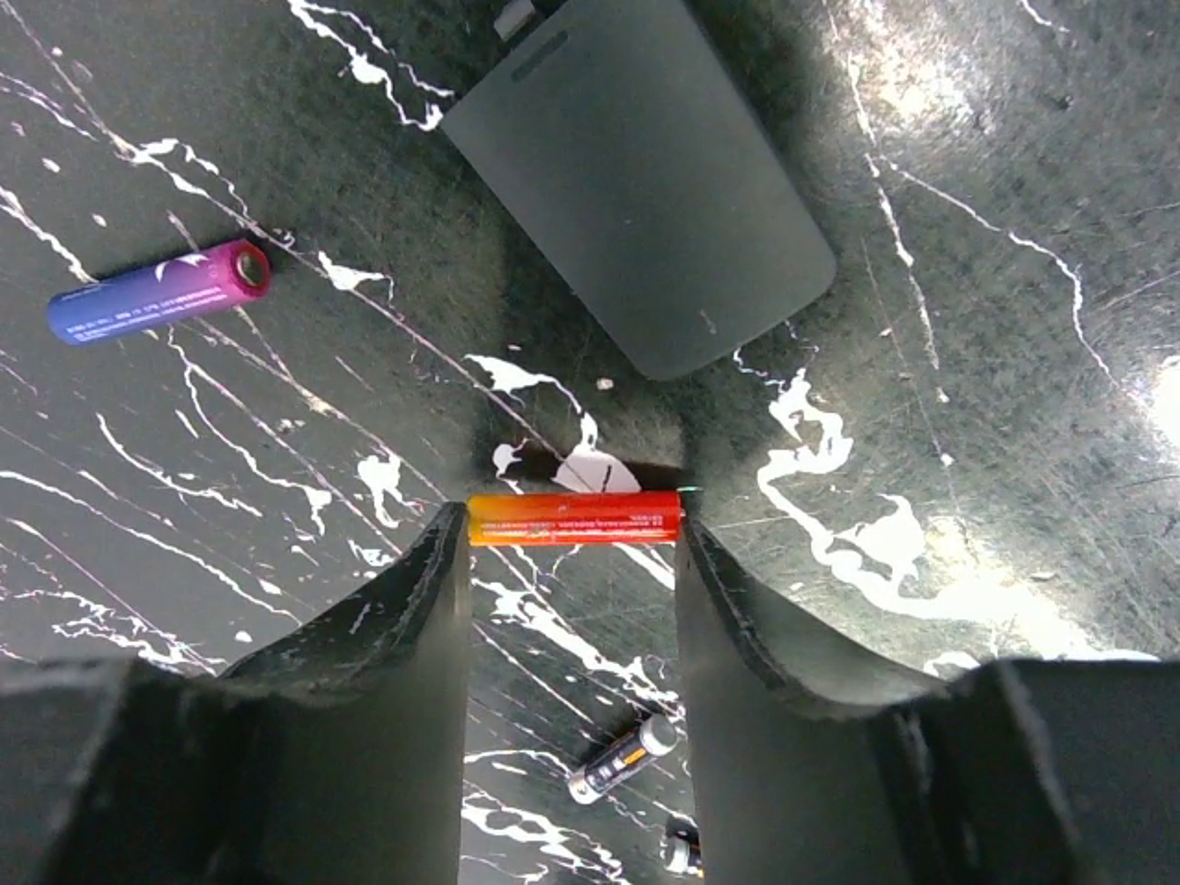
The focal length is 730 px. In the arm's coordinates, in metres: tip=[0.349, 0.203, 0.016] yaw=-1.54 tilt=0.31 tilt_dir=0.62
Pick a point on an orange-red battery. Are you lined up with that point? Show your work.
Orange-red battery: pixel (646, 517)
Spot straight below the gripper: (588, 544)
Offset right in the picture: about 0.011 m
Offset up in the picture: about 0.007 m
Picture right, in the arm's axes = (cos(yaw), sin(yaw)) = (cos(-1.54), sin(-1.54)) = (0.031, -1.000)
Picture up, in the arm's axes = (-sin(yaw), cos(yaw)) = (1.000, 0.031)
Move = offset right * picture right + offset up * picture up = 0.011 * (0.031, -1.000) + 0.007 * (1.000, 0.031) = (0.007, -0.011) m
Goal = tip + move = (0.349, 0.203) + (0.007, -0.011) = (0.356, 0.192) m
Distance to move = sqrt(0.007^2 + (-0.011)^2) = 0.013 m
Lined up (within 0.02 m)? 0.013 < 0.02, so yes
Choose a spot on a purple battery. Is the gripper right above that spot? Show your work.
Purple battery: pixel (218, 277)
Spot straight below the gripper: (588, 544)
Offset right in the picture: about -0.062 m
Offset up in the picture: about 0.057 m
Picture right, in the arm's axes = (cos(yaw), sin(yaw)) = (cos(-1.54), sin(-1.54)) = (0.031, -1.000)
Picture up, in the arm's axes = (-sin(yaw), cos(yaw)) = (1.000, 0.031)
Move = offset right * picture right + offset up * picture up = -0.062 * (0.031, -1.000) + 0.057 * (1.000, 0.031) = (0.055, 0.064) m
Goal = tip + move = (0.349, 0.203) + (0.055, 0.064) = (0.404, 0.267) m
Distance to move = sqrt(0.055^2 + 0.064^2) = 0.084 m
Lined up (within 0.02 m)? 0.084 >= 0.02, so no
